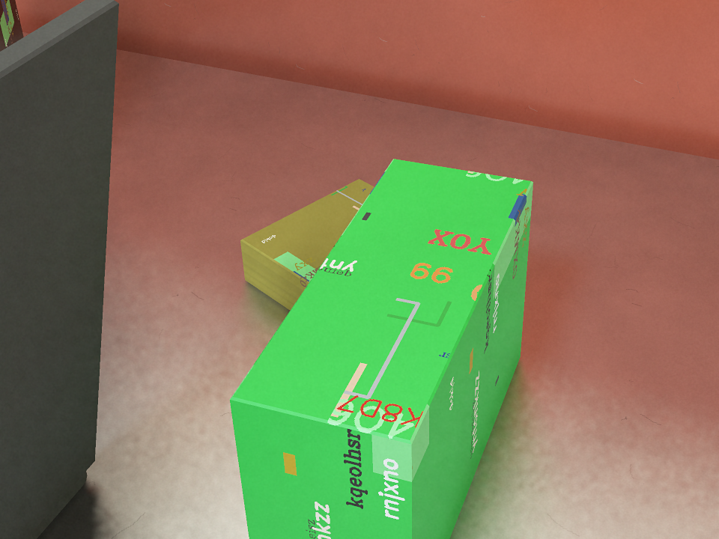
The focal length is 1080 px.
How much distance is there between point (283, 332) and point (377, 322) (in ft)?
0.111

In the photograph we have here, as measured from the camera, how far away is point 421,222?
438 millimetres

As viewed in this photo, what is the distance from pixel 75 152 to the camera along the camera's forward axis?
331 mm

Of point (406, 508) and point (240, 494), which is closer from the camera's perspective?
point (406, 508)

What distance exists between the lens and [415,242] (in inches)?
16.80

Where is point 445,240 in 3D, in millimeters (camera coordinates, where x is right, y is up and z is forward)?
(34, 11, 427)

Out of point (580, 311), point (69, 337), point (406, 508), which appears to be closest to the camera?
point (406, 508)

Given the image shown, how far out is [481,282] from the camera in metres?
0.404

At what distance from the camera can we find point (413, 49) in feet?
2.397

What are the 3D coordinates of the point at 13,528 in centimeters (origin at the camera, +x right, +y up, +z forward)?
(-13.3, -9.9, 41.3)

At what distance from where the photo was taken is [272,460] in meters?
0.368

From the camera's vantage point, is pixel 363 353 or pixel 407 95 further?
pixel 407 95

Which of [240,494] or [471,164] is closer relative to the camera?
[240,494]

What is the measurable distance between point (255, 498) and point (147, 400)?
137mm

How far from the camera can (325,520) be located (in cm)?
37.6

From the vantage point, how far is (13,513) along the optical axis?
1.336ft

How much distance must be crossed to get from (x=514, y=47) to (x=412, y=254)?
321 mm

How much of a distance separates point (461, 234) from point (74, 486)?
194 millimetres

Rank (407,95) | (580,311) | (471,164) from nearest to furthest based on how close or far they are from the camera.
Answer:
1. (580,311)
2. (471,164)
3. (407,95)

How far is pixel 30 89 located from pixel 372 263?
162 millimetres

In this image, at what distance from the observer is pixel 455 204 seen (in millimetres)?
448

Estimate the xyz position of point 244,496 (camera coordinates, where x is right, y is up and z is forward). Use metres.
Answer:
(-0.041, -0.081, 0.385)
